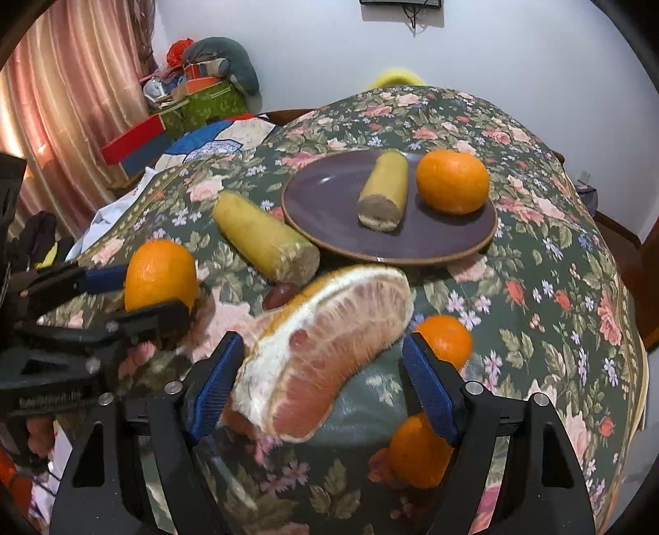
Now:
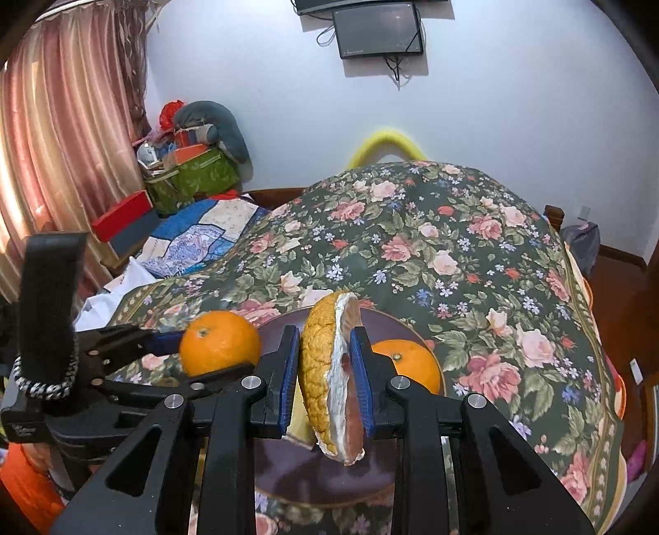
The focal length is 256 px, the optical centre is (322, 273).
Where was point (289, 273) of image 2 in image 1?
[334, 139]
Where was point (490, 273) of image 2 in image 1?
[504, 159]
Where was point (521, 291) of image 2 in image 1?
[531, 175]
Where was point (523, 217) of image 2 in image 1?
[528, 138]
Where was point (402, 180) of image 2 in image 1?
[424, 94]
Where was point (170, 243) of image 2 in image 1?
[186, 156]
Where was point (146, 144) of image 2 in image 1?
[154, 80]
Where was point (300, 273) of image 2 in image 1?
[344, 140]
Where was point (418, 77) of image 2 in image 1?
[434, 28]
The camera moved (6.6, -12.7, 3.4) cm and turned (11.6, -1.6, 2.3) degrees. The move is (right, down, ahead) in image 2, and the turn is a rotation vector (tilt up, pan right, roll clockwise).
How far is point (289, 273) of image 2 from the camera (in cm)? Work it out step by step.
Match in image 1: (334, 139)
Lens distortion: too large to triangulate
Depth ≈ 34.3 cm
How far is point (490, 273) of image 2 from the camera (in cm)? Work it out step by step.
Match in image 1: (504, 159)
Lens distortion: too large to triangulate
Depth ≈ 28.1 cm
